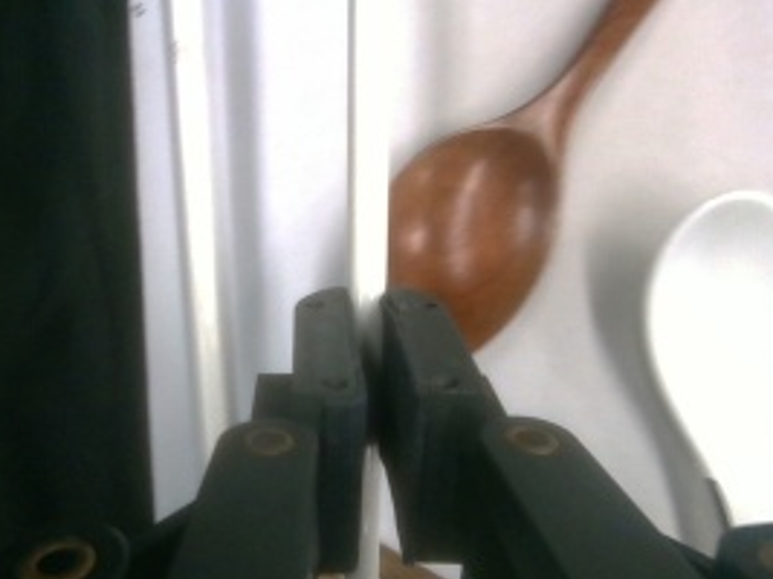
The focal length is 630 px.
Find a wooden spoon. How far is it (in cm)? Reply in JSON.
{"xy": [479, 186], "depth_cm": 14.0}
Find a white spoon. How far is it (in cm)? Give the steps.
Pixel: (731, 276)
Endpoints: (709, 476), (737, 191)
Apparent size = sqrt((737 - 709)**2 + (476 - 191)**2) = 286 px
Actual size ~ 6.7 cm
Depth = focal length * actual size / apparent size = 630 * 6.7 / 286 = 14.8 cm
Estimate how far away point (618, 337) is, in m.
0.160
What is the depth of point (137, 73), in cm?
15.0
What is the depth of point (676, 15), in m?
0.171
